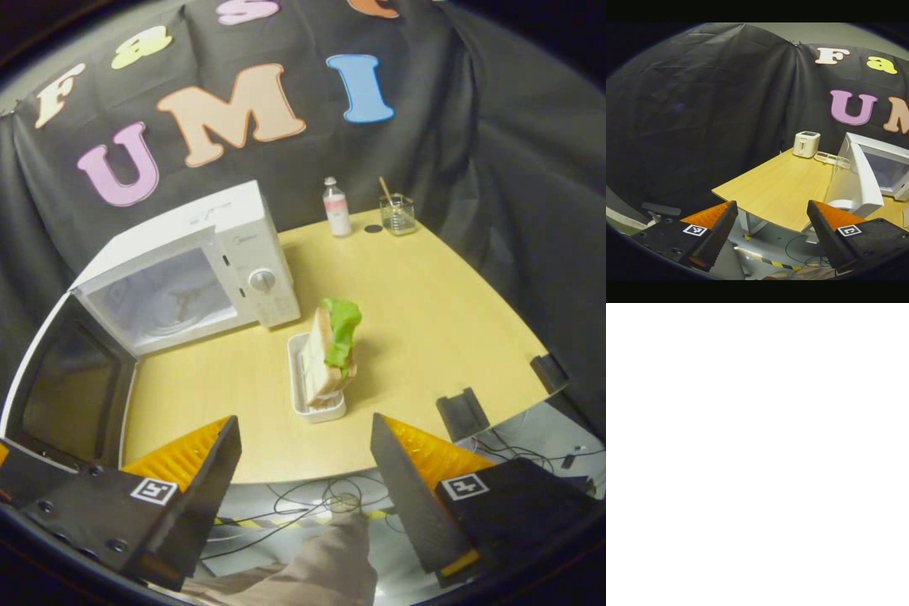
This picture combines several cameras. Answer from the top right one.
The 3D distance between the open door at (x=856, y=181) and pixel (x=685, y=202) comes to 74.2 centimetres.
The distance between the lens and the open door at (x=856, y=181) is 19.3 centimetres.
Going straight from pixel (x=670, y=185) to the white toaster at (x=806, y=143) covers 74.3 centimetres.
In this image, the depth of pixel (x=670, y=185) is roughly 52.1 centimetres.
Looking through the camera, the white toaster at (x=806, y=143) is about 70.0 centimetres away.
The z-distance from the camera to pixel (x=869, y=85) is 52.2 centimetres.
